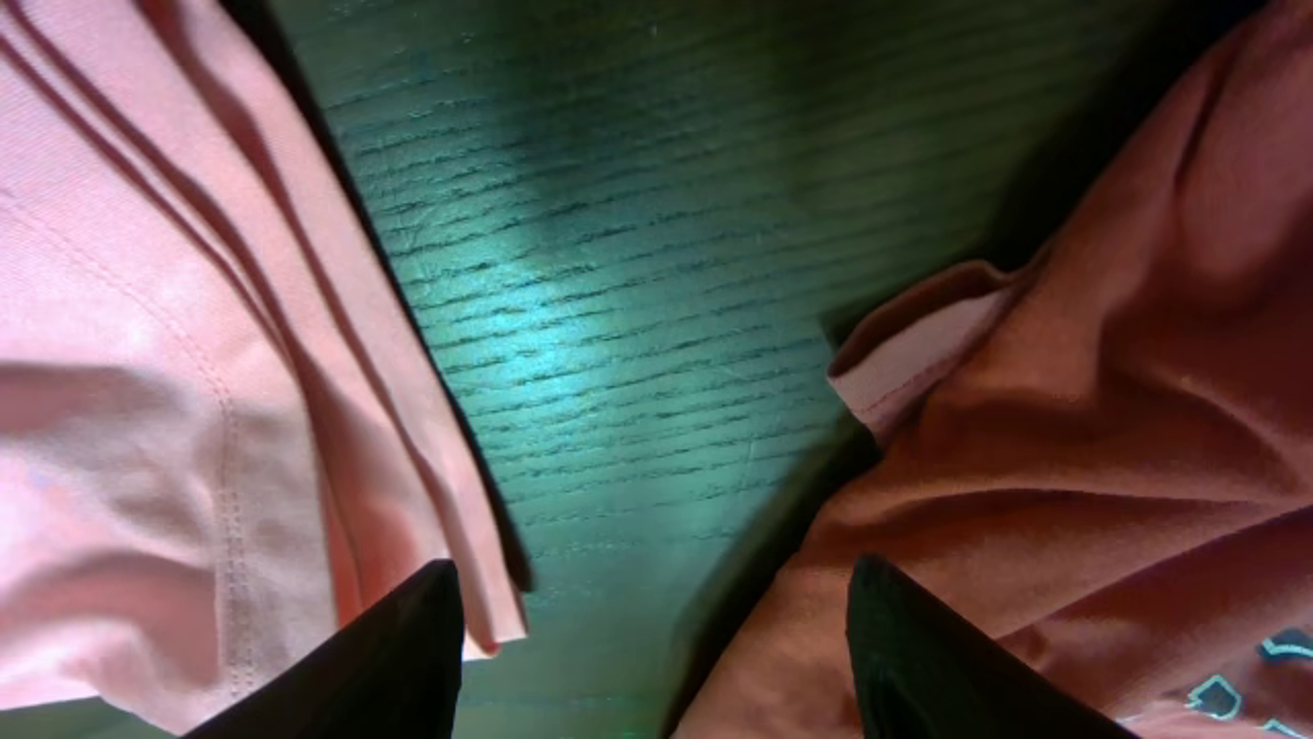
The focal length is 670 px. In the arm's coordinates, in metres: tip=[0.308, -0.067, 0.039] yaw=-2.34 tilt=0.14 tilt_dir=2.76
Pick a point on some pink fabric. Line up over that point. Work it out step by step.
Pink fabric: pixel (239, 475)
Going straight down, the gripper lands at: (638, 404)
Gap right in the picture: about -0.079 m
Gap up in the picture: about -0.007 m
Picture right, in the arm's axes = (cos(yaw), sin(yaw)) = (cos(-2.34), sin(-2.34)) = (-0.696, -0.718)
Picture up, in the arm's axes = (-sin(yaw), cos(yaw)) = (0.718, -0.696)
Move = gap right * picture right + gap up * picture up = -0.079 * (-0.696, -0.718) + (-0.007) * (0.718, -0.696) = (0.050, 0.062) m
Target = tip + move = (0.308, -0.067) + (0.050, 0.062) = (0.358, -0.005) m
Distance to move = sqrt(0.050^2 + 0.062^2) = 0.080 m
Already lined up (within 0.02 m)? 0.080 >= 0.02, so no
